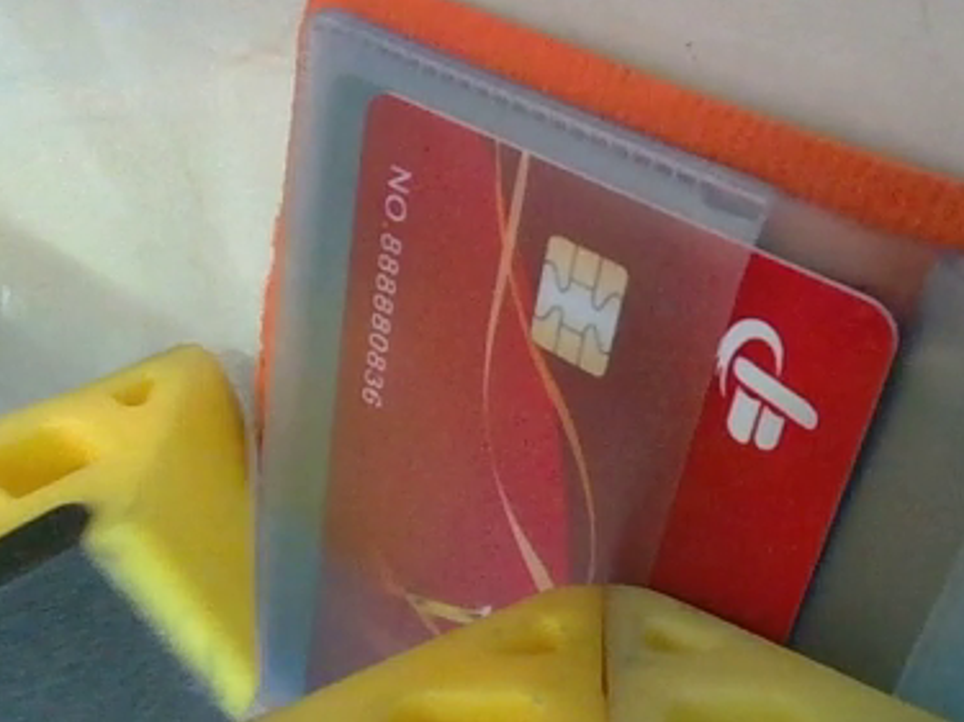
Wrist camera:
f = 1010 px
### Is the wallet at <800, 163> the wrong answer to 'which is more to the left in this image, the wallet at <800, 163> or the red card at <543, 430>?'
yes

### If paper is unrolled rightward across the image from beyond both, which of the wallet at <800, 163> or the red card at <543, 430> vanishes under it first?
the red card

